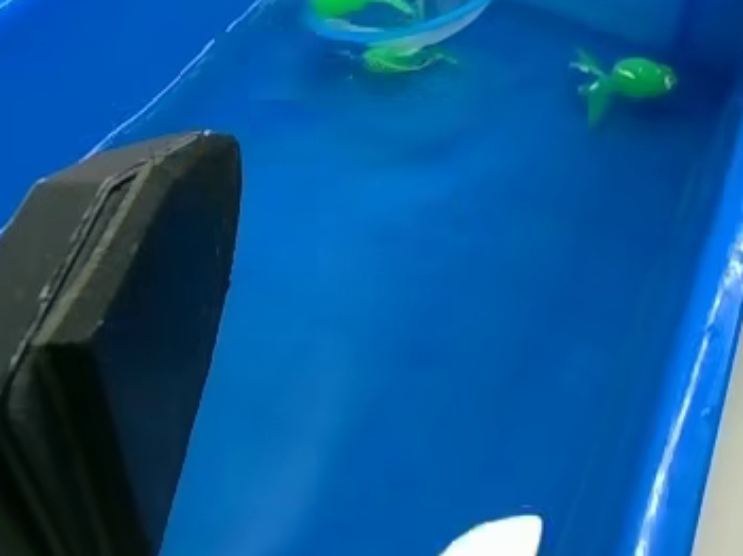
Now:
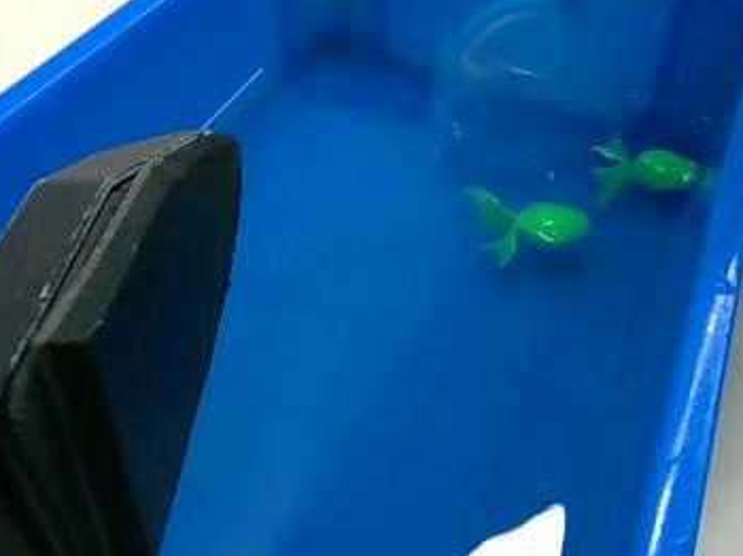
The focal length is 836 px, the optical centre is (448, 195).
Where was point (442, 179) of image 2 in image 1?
[469, 93]
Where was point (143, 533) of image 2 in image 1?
on the gripper
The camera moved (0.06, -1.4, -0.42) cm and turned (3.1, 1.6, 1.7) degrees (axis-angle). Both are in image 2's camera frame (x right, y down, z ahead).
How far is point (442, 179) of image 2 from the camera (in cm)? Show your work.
In image 1: (469, 93)
Lens distortion: small
Without the rotation = (469, 93) rotated by (-3.1, -1.6, -1.7) degrees = (443, 138)
Parallax in y = 138 - 179 = -41 px
Pixels from centre = 138 - 195 = -57 px
Depth = (focal length × move down - pixels from centre × move ahead) / parallax = (836 × (-1.4) - (-57) × (-0.42)) / (-41) = (-1170.4 - 23.94) / (-41) = -1194.34 / (-41) = 29.1 cm
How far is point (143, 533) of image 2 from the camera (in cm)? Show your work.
In image 1: it moves with the camera, so can't triangulate
Depth by eye ≈ 6.7 cm
